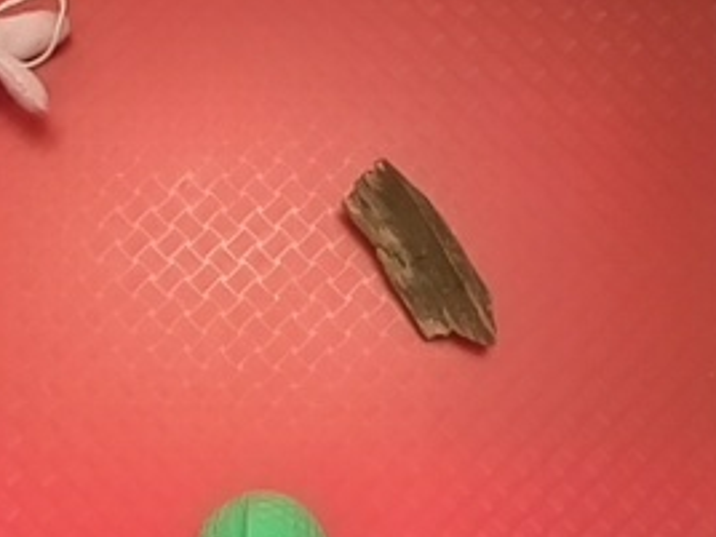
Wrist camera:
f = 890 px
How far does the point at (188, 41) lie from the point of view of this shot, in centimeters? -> 31.3 centimeters
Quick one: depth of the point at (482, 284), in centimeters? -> 30.4 centimeters
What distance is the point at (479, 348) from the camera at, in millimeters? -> 303 millimeters
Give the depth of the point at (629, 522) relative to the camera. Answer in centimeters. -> 29.9 centimeters
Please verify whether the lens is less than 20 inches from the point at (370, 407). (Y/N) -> Y
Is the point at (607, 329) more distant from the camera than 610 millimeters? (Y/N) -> N
